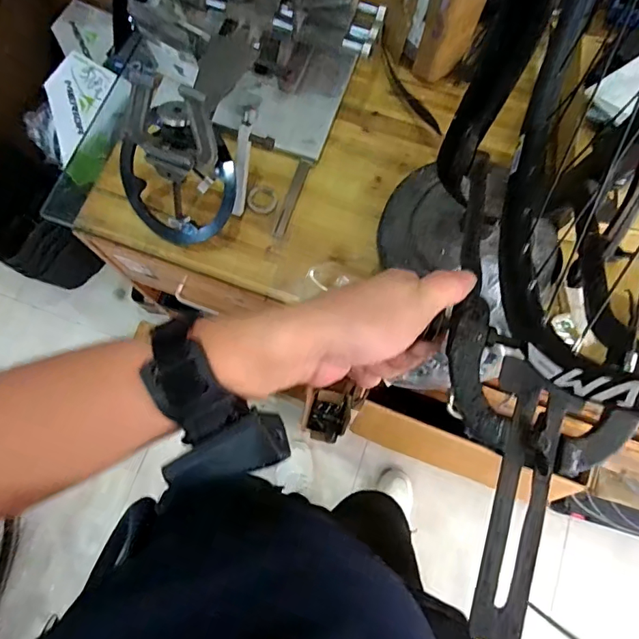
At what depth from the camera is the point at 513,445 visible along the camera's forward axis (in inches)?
10.66

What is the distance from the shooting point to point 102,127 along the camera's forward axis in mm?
1098

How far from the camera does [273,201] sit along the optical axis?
2.323ft

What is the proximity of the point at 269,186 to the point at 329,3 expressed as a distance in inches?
9.91

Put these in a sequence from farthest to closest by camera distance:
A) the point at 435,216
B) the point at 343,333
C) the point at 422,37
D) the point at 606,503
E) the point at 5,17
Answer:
the point at 5,17, the point at 606,503, the point at 422,37, the point at 435,216, the point at 343,333

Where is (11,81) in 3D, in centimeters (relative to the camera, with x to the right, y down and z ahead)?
(-89.0, -68.8, 130.7)

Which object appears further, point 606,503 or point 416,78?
point 606,503

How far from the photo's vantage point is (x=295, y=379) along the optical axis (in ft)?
0.900

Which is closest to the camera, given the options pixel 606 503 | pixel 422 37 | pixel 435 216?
pixel 435 216

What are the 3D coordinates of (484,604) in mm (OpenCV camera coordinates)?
(87, 151, 248)

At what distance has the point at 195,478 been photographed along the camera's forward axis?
260 mm

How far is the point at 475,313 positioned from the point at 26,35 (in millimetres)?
1672

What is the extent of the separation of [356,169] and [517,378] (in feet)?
1.713

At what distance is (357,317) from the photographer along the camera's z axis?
0.835 feet

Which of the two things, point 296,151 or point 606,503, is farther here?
point 606,503

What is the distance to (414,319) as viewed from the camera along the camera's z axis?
0.884 ft

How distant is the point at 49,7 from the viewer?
1.398 meters

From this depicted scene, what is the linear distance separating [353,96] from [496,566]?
0.719 metres

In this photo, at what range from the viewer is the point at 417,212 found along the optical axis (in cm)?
65.7

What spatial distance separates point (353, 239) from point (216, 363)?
1.521 feet

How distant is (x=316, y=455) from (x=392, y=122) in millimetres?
1006

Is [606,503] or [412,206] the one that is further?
[606,503]

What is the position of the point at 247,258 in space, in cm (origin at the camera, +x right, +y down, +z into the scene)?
(-10.8, -9.1, 68.7)
